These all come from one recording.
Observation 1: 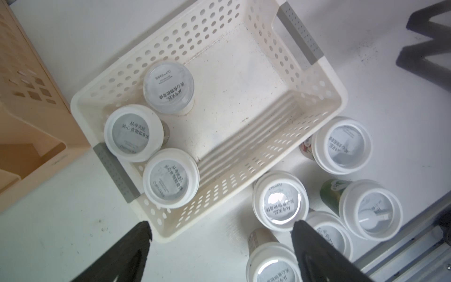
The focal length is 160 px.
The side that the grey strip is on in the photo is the left.
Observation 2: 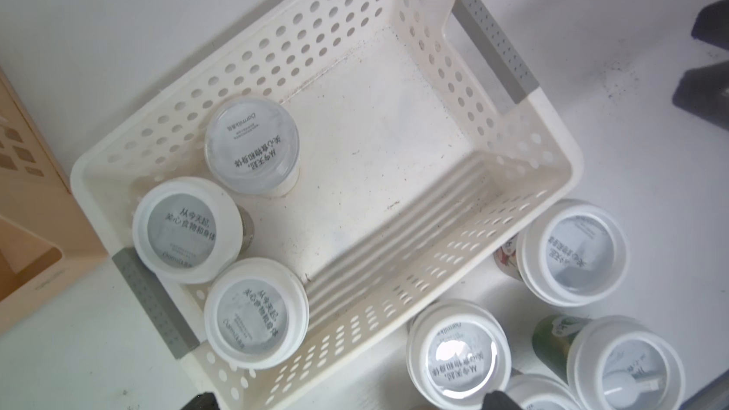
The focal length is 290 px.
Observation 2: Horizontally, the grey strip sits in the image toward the left.
